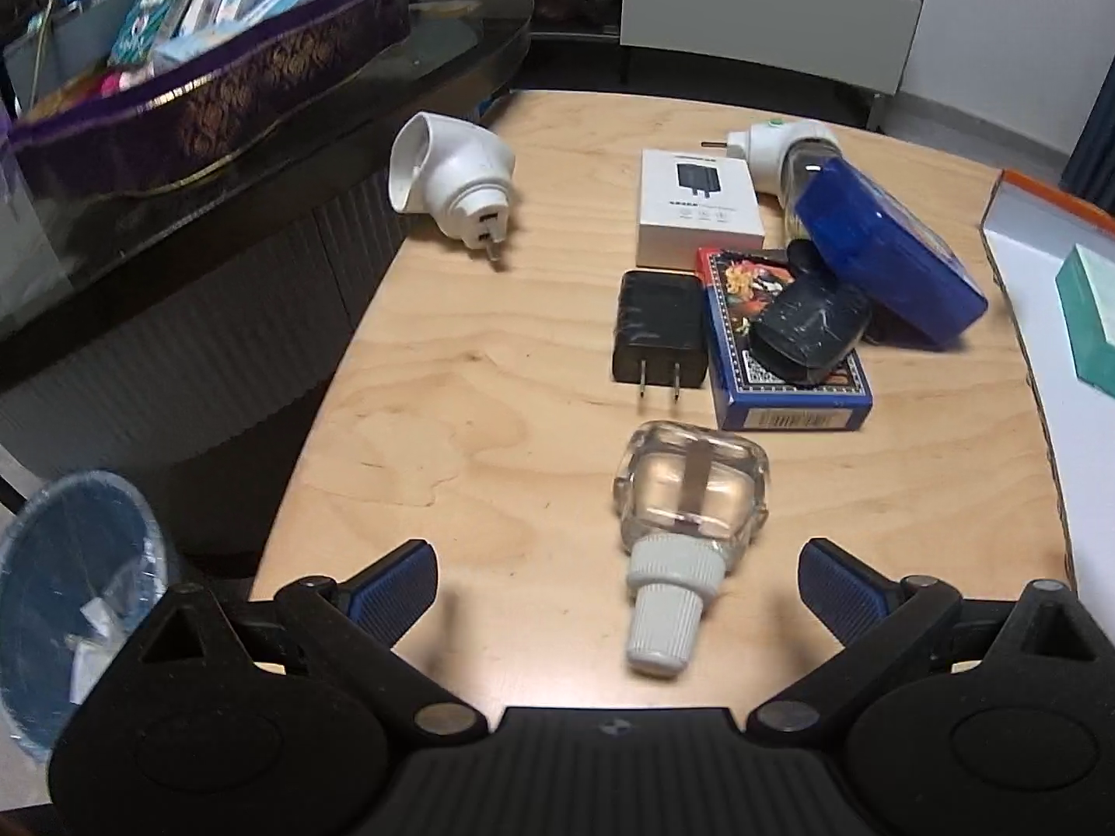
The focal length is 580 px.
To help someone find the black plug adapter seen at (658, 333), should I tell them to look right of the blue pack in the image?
no
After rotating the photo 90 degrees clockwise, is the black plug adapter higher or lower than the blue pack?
higher
